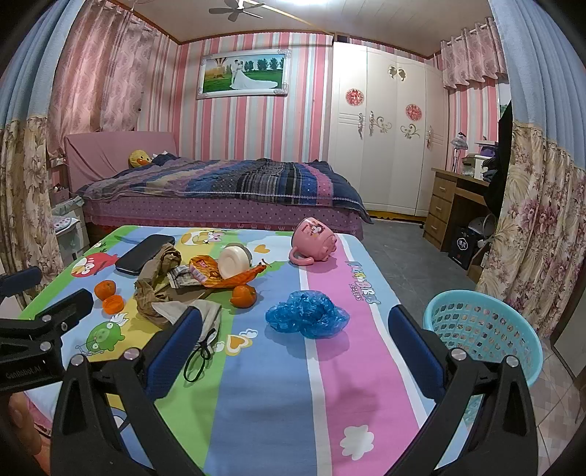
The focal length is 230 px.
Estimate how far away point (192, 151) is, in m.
2.944
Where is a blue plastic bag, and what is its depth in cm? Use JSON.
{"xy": [308, 313], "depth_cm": 26.1}
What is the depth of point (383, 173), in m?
2.430
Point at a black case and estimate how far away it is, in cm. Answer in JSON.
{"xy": [131, 263], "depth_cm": 36.9}
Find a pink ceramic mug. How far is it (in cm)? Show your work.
Position in the image: (314, 240)
Endpoints: (298, 265), (325, 225)
Span in pixels = sqrt((325 - 298)**2 + (265 - 225)**2) = 48 px
Physical span ~ 9.5 cm
Depth = focal length * physical span / span in pixels = 230 * 9.5 / 48 = 45.5 cm
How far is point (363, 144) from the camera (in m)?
2.321
